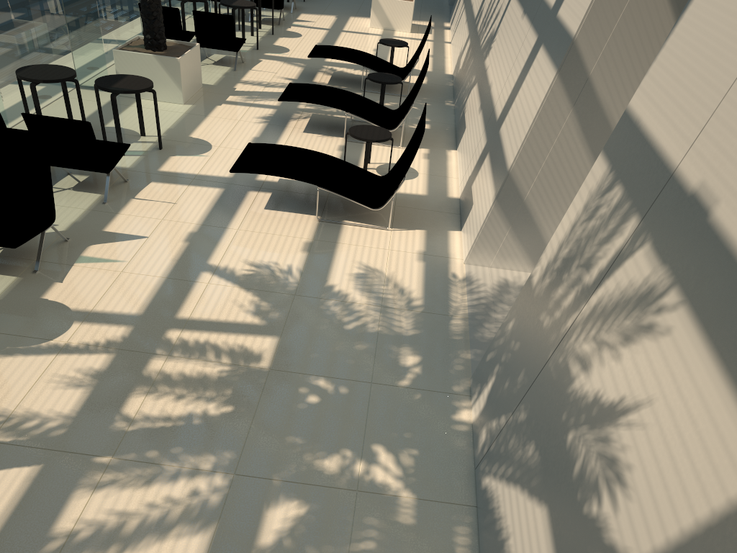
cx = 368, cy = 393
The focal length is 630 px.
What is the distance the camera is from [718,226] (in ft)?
8.24

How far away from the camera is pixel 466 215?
7268 millimetres

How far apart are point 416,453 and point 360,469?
442 millimetres

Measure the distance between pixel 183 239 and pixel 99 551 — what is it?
12.5 ft

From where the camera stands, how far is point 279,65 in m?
11.9

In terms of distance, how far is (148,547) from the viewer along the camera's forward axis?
3677 millimetres

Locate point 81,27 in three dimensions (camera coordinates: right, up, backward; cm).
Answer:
(-422, 539, -923)

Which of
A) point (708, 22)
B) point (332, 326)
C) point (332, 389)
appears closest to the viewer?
point (708, 22)

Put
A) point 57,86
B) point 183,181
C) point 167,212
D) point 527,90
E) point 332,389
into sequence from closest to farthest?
point 332,389 < point 527,90 < point 167,212 < point 183,181 < point 57,86

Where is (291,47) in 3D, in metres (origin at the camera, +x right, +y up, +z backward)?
(-1.59, 7.11, -12.93)

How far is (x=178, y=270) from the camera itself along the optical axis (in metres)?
6.01

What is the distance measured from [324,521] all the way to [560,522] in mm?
1526

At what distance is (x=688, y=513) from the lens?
7.16 ft

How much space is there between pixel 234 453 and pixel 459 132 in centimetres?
722

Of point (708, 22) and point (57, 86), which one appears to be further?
point (57, 86)

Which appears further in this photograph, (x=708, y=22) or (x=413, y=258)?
(x=413, y=258)

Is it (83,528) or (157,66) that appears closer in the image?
(83,528)

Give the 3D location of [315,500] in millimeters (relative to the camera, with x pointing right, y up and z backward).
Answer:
(-343, -696, -4064)

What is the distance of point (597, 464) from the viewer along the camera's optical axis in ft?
9.37

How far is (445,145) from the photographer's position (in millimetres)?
9419

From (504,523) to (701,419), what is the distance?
159 centimetres

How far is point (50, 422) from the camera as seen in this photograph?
14.3 feet

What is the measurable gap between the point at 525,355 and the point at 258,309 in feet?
8.44
